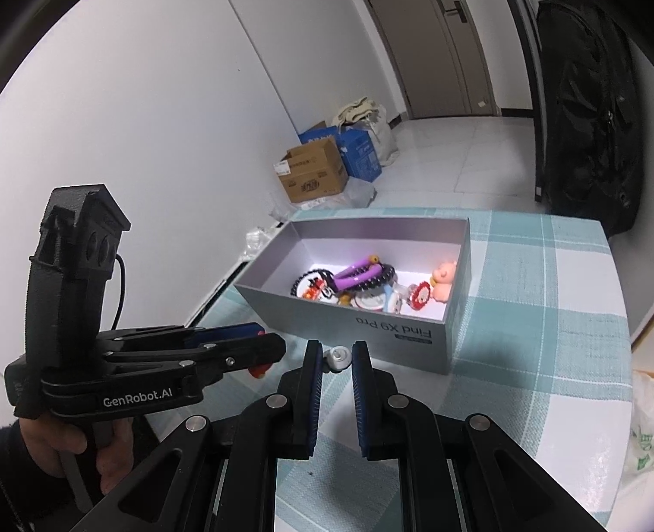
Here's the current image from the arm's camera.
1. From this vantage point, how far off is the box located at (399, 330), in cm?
14.6 cm
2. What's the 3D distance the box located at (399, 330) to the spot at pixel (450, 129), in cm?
213.0 cm
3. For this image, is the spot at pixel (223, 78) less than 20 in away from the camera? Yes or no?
no
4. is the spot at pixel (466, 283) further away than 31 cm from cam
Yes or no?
no
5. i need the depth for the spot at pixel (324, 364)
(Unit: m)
0.118 m
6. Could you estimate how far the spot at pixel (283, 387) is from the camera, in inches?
3.4 in
